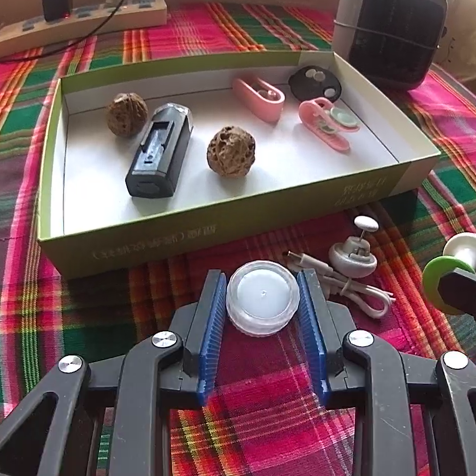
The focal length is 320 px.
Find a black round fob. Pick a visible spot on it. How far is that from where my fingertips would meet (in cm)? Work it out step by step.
Where the fingertips would meet: at (259, 280), depth ≈ 13.1 cm
Black round fob: at (314, 83), depth ≈ 25.1 cm
Ahead = object depth - fingertip depth = 25.1 - 13.1 = 12.0 cm
Right of the fingertips ≈ 4.6 cm
Down from the fingertips ≈ -13.1 cm
Total distance = sqrt(ahead^2 + right^2 + down^2) = sqrt(12.0^2 + 4.6^2 + (-13.1)^2) = 18.4 cm
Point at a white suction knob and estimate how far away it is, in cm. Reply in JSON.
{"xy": [356, 254], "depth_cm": 15.0}
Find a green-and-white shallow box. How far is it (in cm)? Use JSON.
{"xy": [209, 226], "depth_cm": 14.4}
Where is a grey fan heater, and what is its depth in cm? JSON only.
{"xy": [389, 23], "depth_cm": 25.8}
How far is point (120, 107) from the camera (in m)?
0.182
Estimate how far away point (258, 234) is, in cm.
17.0
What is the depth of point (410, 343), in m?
0.139
